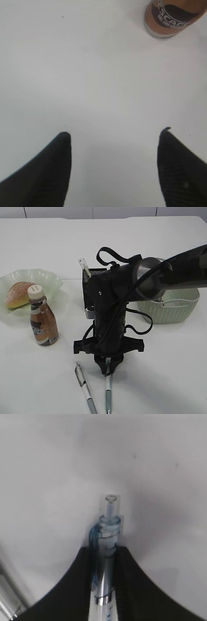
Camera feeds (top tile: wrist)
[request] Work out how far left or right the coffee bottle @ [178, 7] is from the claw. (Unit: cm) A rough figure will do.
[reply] 7 centimeters right
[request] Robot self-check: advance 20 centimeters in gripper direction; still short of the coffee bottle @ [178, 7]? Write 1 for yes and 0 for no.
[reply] 0
